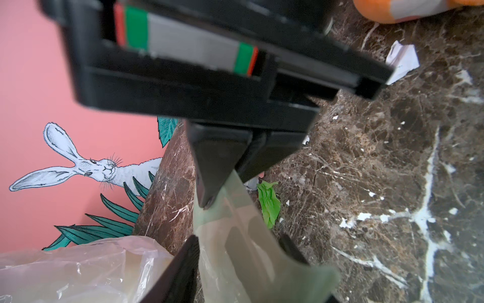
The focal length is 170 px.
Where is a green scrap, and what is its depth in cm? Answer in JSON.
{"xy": [269, 201], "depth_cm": 28.4}
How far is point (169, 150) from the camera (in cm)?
56.6
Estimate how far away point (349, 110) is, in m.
0.263
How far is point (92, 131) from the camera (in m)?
0.474
